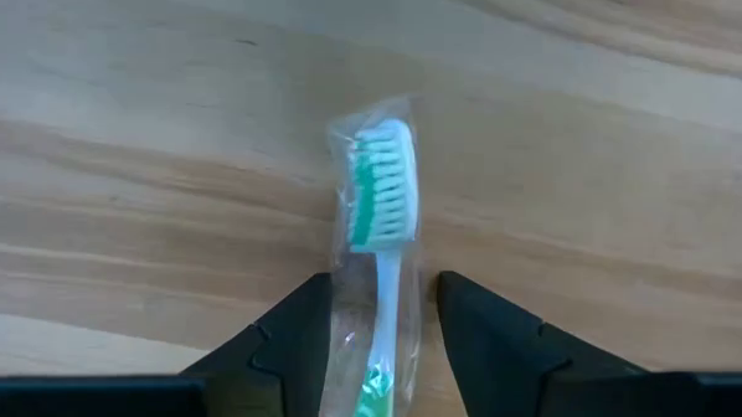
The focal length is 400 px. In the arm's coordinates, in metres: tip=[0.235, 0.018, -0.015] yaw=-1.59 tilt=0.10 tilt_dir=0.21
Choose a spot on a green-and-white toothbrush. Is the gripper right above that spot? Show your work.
Green-and-white toothbrush: pixel (380, 242)
Where the gripper would land: (391, 285)
Error right in the image ≈ -0.004 m
Error up in the image ≈ 0.014 m
Image right, in the arm's axes = (cos(yaw), sin(yaw)) = (cos(-1.59), sin(-1.59)) = (-0.019, -1.000)
Image up, in the arm's axes = (-sin(yaw), cos(yaw)) = (1.000, -0.019)
Move = error right * image right + error up * image up = -0.004 * (-0.019, -1.000) + 0.014 * (1.000, -0.019) = (0.014, 0.004) m
Goal = tip + move = (0.235, 0.018) + (0.014, 0.004) = (0.249, 0.022) m
Distance to move = sqrt(0.014^2 + 0.004^2) = 0.015 m
Lined up (within 0.02 m)? 0.015 < 0.02, so yes
